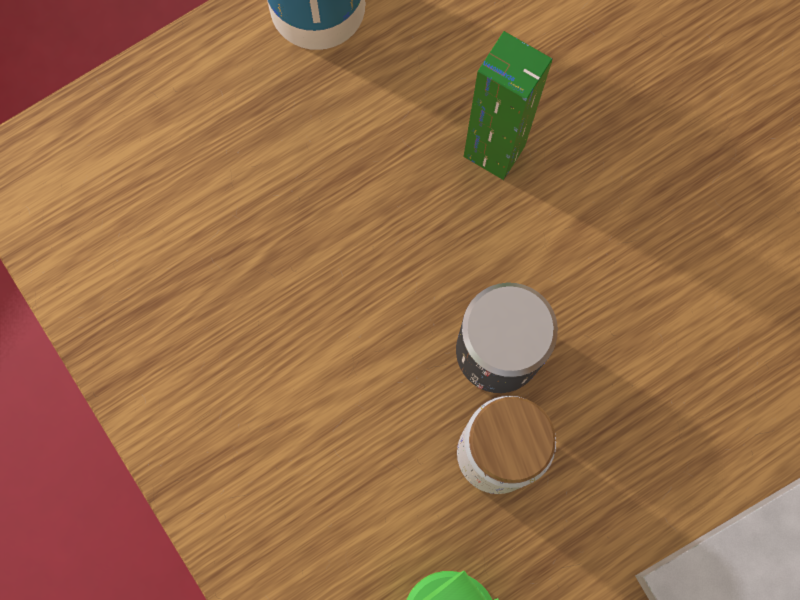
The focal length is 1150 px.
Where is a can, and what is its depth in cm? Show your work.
Location: (505, 337)
Opposite edges: (463, 317), (547, 359)
Apparent size = sqrt((547 - 463)^2 + (359 - 317)^2) = 94 px
True size ≈ 7.2 cm
Depth = focal length * true size / apparent size = 1150 * 7.2 / 94 = 88.1 cm
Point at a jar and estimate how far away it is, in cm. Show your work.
Location: (506, 445)
Opposite edges: (485, 404), (525, 484)
Apparent size = sqrt((525 - 485)^2 + (484 - 404)^2) = 89 px
True size ≈ 6.4 cm
Depth = focal length * true size / apparent size = 1150 * 6.4 / 89 = 82.7 cm
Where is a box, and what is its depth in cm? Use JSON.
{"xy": [505, 104], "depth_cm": 86.5}
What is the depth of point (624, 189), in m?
1.021
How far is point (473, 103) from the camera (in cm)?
89.9
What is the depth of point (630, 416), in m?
0.980
